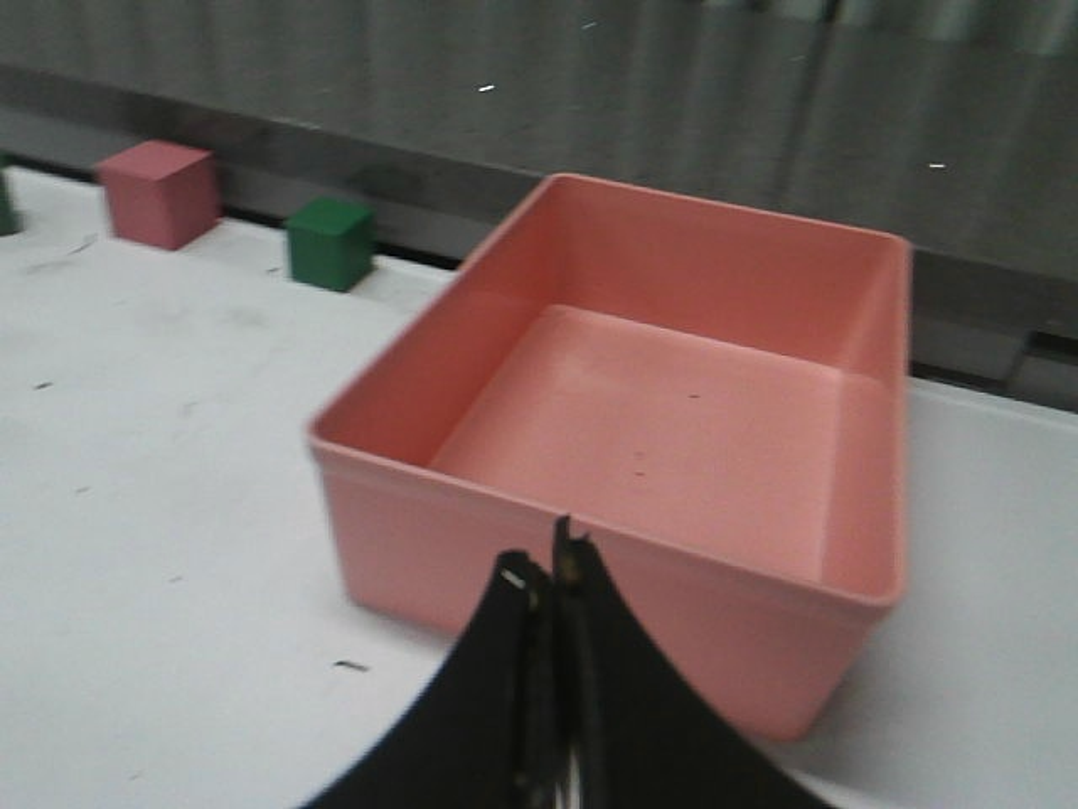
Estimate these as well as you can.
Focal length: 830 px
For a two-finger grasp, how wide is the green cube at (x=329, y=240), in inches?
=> 2.4 in
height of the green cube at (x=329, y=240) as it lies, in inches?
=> 2.0 in
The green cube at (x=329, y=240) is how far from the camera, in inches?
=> 23.6 in
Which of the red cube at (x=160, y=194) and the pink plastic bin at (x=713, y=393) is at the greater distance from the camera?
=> the red cube
